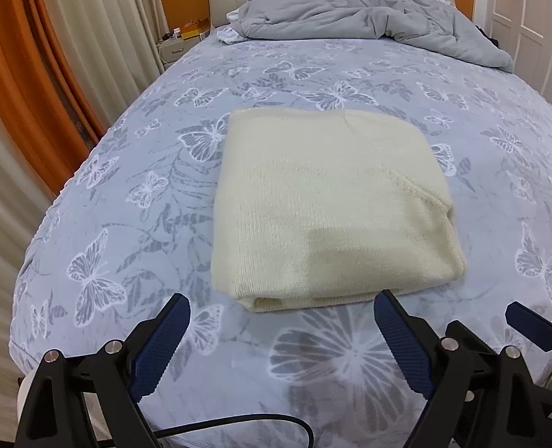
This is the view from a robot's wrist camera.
| closer one (the butterfly-print bed sheet near (117, 186), the cream knitted sweater near (321, 211)) | The cream knitted sweater |
| nearest to cam (the point at (121, 82)|the crumpled grey duvet near (362, 14)) | The crumpled grey duvet near (362, 14) |
| Euclidean the cream knitted sweater near (321, 211)–the crumpled grey duvet near (362, 14) | 111.6cm |
| greater camera distance (the point at (95, 228), the point at (133, 310)) | The point at (95, 228) |
| distance camera to the point at (205, 257) | 26.4cm |
| depth to the point at (273, 101) | 45.5cm |
| the point at (130, 72) z-depth | 120.3cm |
| estimated depth of the point at (270, 81) | 52.2cm |
